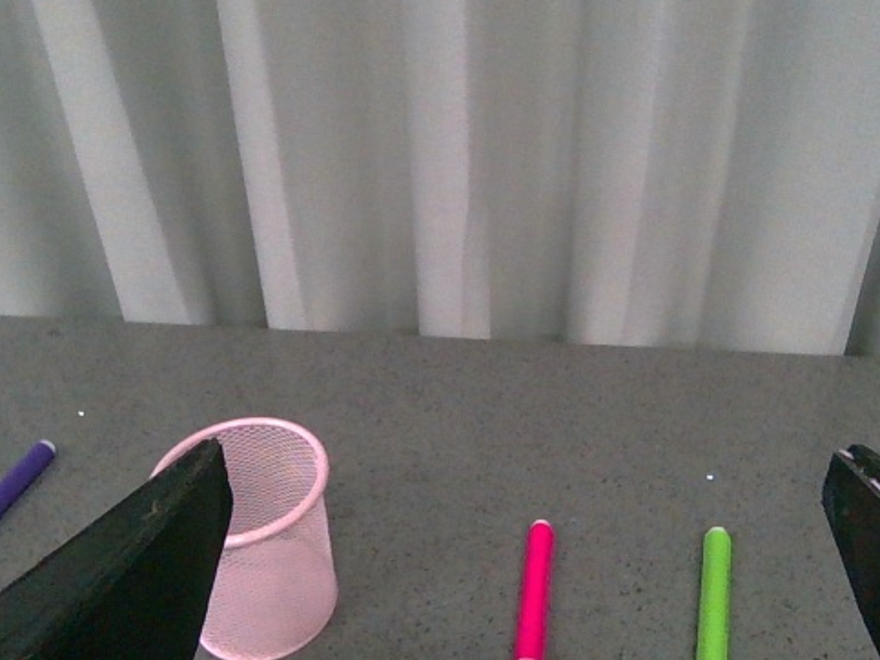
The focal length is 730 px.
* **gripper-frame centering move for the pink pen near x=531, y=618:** Right by 3 cm, down by 28 cm
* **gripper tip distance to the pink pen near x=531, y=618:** 33 cm
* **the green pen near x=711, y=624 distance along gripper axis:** 17 cm
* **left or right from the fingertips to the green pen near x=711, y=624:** Right
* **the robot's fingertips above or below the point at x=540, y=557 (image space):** Above
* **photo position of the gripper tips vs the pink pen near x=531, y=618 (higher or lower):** Higher
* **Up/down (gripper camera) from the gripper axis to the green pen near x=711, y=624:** Down
